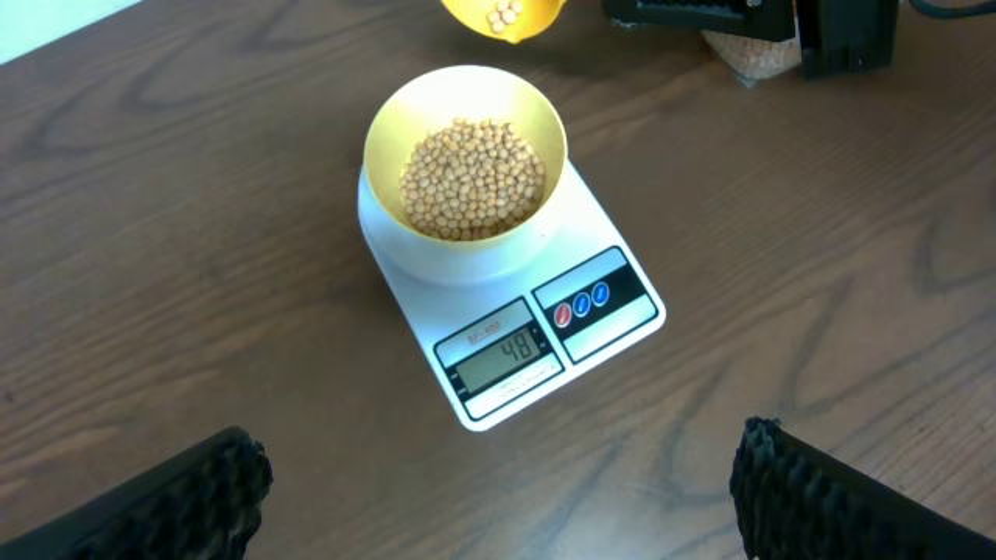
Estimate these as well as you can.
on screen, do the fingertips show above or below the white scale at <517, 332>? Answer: below
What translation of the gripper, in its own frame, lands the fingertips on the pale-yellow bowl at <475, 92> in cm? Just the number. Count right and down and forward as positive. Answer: [-1.7, -3.8, 27.7]
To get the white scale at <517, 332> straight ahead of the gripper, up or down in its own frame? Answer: down
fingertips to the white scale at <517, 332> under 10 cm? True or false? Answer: false
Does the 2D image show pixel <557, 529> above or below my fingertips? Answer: below
